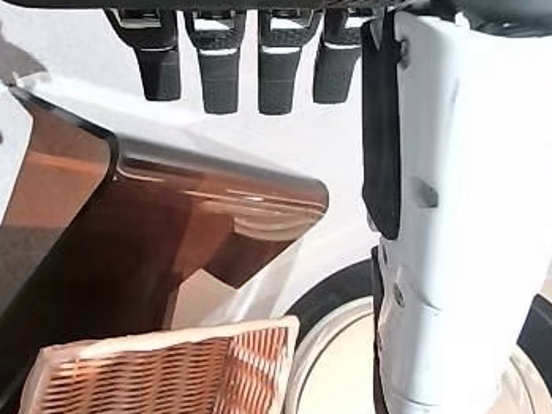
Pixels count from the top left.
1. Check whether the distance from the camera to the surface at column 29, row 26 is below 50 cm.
No.
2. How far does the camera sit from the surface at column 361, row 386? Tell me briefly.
54.1 cm, roughly.
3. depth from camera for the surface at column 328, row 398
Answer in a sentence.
The depth is 55.4 cm.
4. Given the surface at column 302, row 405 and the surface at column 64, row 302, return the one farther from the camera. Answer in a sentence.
The surface at column 302, row 405 is further away.
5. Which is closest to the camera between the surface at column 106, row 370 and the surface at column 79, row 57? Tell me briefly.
Looks like the surface at column 106, row 370.
